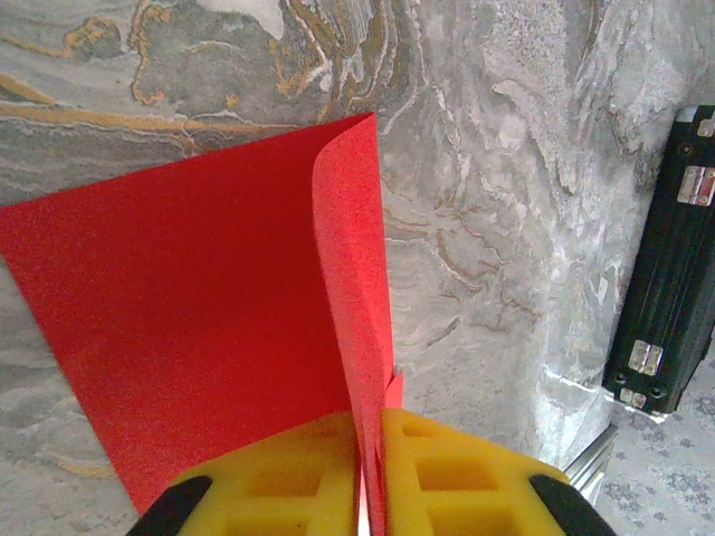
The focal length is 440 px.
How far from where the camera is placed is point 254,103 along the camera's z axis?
0.336ft

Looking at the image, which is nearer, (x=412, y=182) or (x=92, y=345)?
(x=92, y=345)

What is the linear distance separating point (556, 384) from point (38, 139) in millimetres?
362

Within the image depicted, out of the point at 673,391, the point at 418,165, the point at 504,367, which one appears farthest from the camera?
the point at 673,391

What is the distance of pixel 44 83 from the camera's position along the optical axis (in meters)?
0.074

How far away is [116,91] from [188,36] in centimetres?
1.9

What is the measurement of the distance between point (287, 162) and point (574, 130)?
7.60 inches

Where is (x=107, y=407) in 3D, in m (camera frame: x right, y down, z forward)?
(-0.057, 0.031, 0.096)

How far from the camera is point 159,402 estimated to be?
0.338ft

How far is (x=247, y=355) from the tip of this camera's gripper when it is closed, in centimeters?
4.0

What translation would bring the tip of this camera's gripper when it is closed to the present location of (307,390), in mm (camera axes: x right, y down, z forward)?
(-18, 1, 39)

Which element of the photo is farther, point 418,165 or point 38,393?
point 418,165

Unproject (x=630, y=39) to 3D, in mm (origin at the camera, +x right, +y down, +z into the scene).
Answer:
(160, -137, 260)

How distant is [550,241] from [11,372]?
0.819 feet

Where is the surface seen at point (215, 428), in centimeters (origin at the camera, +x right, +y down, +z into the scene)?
(-3.9, 4.2, 11.5)

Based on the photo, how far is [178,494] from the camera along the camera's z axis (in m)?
0.060

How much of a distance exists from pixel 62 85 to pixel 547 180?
0.707 ft

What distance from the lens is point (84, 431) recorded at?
9.5 cm

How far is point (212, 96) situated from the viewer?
95mm

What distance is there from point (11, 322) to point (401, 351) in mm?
126

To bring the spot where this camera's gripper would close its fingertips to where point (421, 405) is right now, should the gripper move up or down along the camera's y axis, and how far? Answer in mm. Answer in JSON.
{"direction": "down", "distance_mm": 27}

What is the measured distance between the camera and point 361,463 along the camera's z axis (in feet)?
0.242

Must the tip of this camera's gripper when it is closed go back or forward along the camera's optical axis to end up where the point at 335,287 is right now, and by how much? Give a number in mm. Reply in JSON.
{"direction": "forward", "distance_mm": 35}

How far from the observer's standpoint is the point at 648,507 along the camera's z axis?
615 millimetres

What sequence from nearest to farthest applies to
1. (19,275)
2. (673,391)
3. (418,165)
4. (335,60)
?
1. (19,275)
2. (335,60)
3. (418,165)
4. (673,391)

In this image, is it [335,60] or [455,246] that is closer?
[335,60]

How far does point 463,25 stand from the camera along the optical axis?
0.147m
